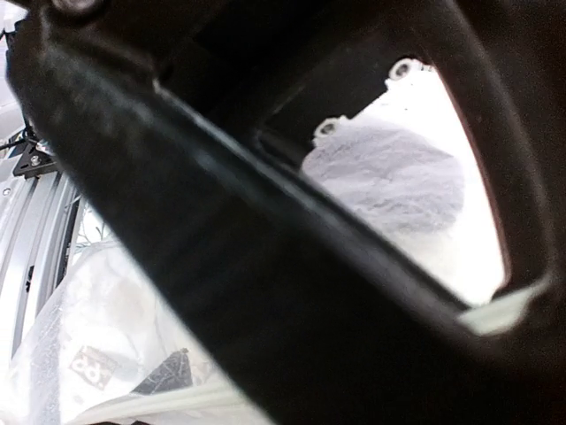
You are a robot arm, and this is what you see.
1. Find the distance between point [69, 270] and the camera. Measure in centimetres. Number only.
17.1
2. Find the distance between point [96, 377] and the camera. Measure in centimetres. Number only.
12.5
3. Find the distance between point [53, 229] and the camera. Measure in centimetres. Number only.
19.5
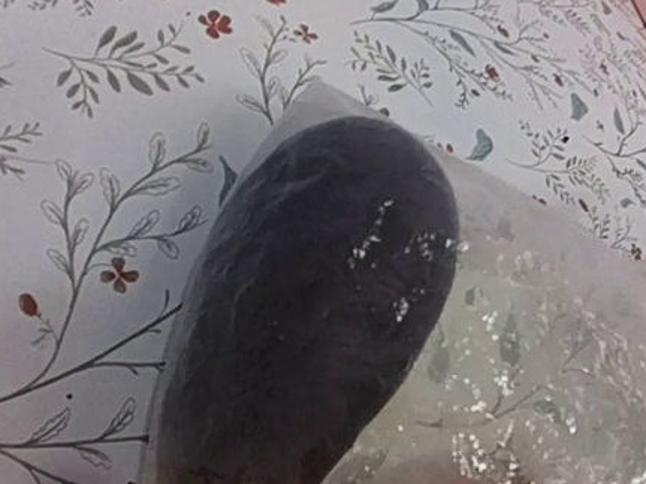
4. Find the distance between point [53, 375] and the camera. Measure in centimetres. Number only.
14.3
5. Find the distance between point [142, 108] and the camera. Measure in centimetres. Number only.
18.8
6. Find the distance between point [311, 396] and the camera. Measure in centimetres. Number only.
10.4
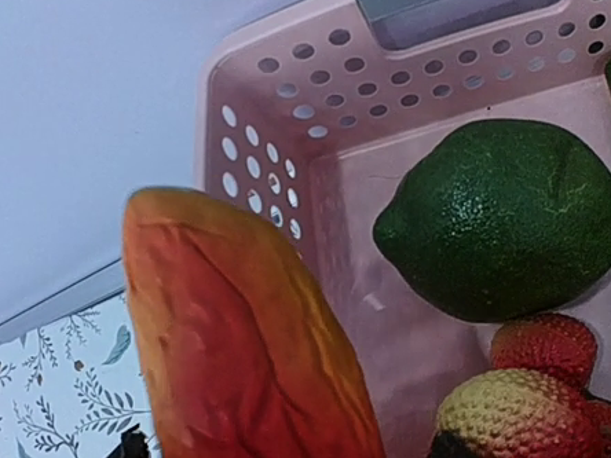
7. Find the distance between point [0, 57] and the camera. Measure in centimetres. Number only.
14.2
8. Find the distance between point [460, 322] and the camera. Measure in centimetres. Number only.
17.4
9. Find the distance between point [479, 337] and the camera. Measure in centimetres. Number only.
16.9
